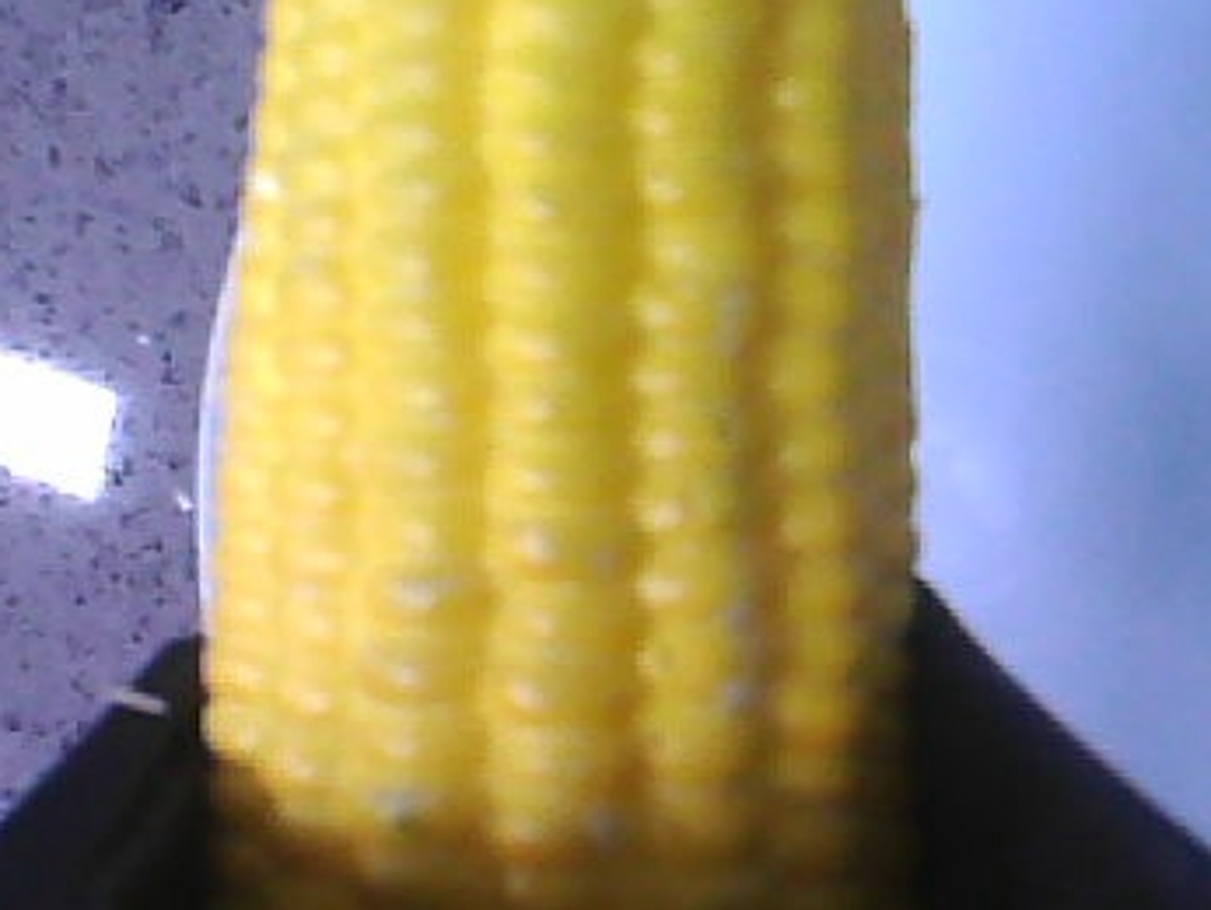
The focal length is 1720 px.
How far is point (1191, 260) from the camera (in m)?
0.186
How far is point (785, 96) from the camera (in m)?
0.092
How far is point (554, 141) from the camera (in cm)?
8.9
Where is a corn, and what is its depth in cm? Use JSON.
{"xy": [554, 645], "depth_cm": 8.4}
